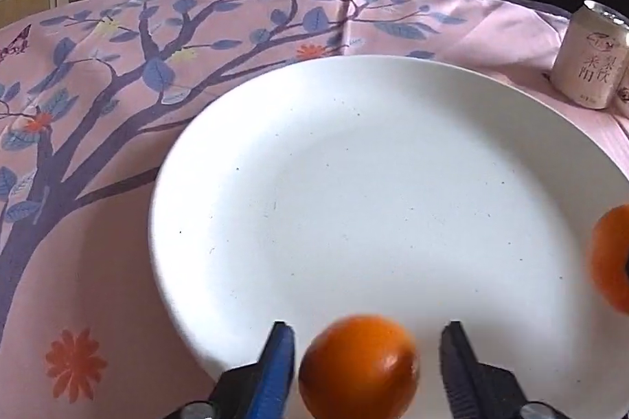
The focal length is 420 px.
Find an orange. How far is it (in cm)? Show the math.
Position in the image: (358, 371)
Opposite edges: (319, 333), (400, 415)
Span in the image = √((400 − 319)² + (415 − 333)²) = 115 px
Actual span ≈ 3.1 cm
Distance = focal length × actual span ÷ span in the image = 420 × 3.1 ÷ 115 = 11.3 cm
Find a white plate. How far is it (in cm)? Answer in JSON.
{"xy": [423, 195], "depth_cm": 22.7}
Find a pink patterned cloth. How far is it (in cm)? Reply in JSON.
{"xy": [68, 105], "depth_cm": 25.1}
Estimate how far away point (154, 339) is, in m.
0.158
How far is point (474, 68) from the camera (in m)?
0.344
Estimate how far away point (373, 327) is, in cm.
11.4
